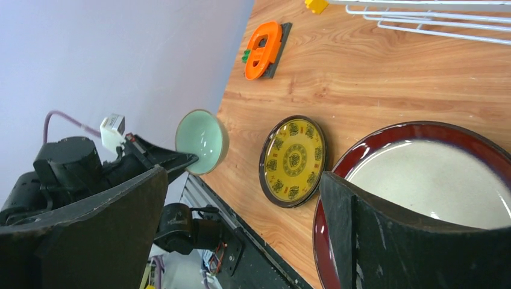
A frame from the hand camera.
Operator: Which side of the frame should the arm head for if it wants to avoid the maroon-rimmed plate at pixel (444, 141): left or right?
Robot: left
Operator: To push the dish rack at pixel (483, 16) off the nearer of the photo's left and right edges, which side of it do I poke, left or right?
Robot: left
Operator: Left or right: which direction should I push the maroon-rimmed plate at pixel (444, 141) to close its gap with the photo's centre line?
Robot: left
